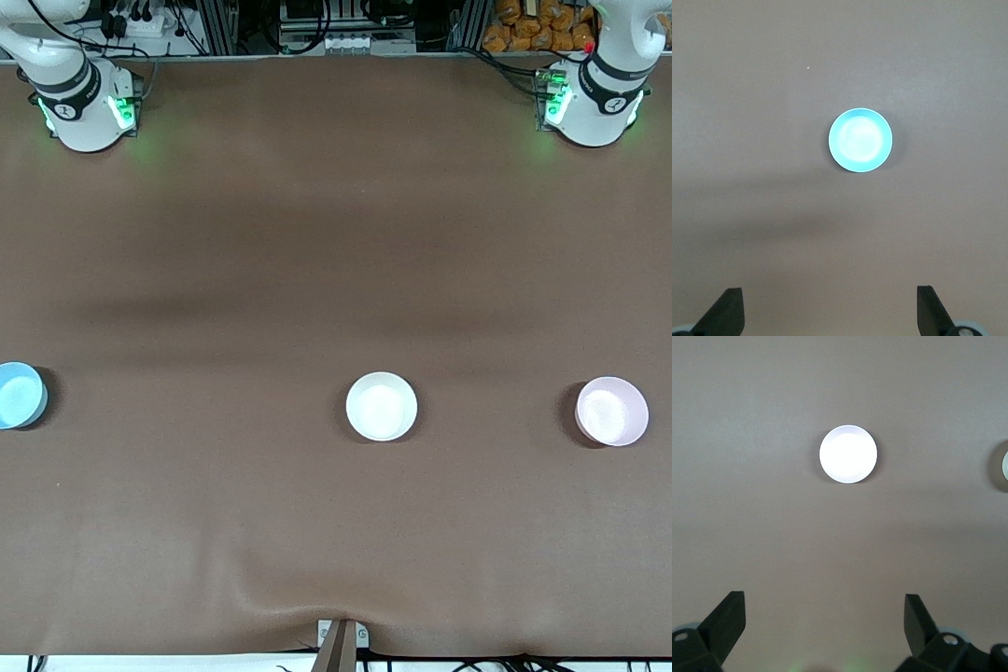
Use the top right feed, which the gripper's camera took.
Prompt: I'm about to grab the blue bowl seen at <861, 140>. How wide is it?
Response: Approximately 4.9 inches.

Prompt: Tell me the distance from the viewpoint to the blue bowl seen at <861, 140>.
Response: Approximately 23.2 inches.

